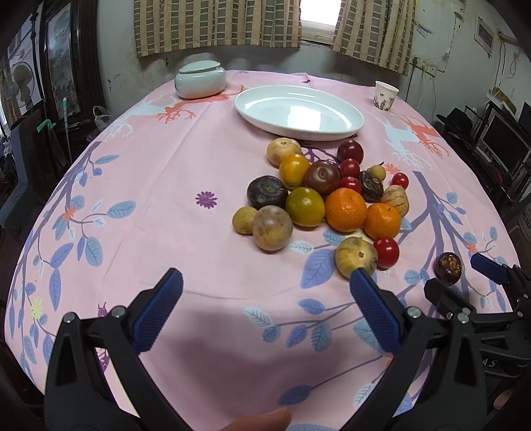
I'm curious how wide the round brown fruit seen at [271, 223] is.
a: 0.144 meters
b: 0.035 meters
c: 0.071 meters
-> b
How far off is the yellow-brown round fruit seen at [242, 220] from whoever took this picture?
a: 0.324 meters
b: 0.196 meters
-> b
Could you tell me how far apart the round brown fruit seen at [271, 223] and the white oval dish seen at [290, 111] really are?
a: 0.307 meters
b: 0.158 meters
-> a
